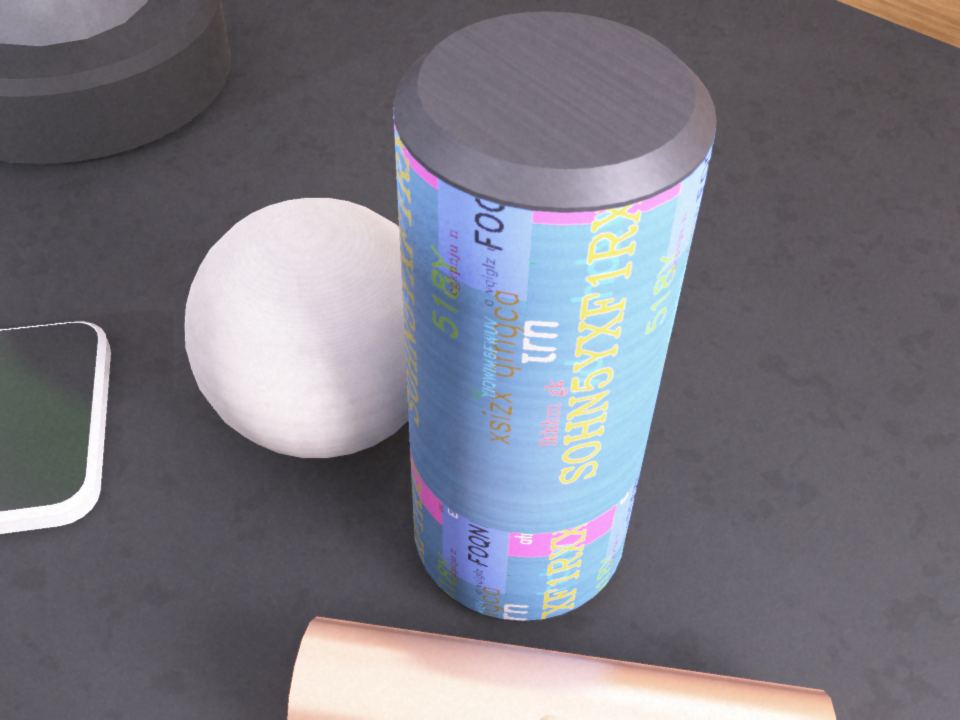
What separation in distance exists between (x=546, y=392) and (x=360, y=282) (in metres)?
0.073

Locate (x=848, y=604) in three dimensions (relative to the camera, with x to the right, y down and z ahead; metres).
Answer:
(0.091, 0.060, 0.258)

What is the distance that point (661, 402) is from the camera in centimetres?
30.0

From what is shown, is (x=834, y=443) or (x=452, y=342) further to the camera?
(x=834, y=443)

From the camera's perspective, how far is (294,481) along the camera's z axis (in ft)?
0.917

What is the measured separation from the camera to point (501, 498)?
0.212 m

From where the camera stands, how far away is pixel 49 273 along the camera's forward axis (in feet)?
1.087

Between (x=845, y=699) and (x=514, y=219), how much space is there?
15.2 centimetres

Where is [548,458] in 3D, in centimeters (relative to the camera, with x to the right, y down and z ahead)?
(1.3, 1.9, 20.1)

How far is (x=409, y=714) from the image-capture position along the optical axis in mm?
213

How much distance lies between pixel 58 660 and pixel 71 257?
142 millimetres

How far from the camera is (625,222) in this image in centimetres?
16.0

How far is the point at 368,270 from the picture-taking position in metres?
0.245

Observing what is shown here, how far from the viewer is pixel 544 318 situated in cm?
17.2

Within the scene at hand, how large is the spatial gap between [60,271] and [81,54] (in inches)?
3.04

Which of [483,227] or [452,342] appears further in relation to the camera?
[452,342]
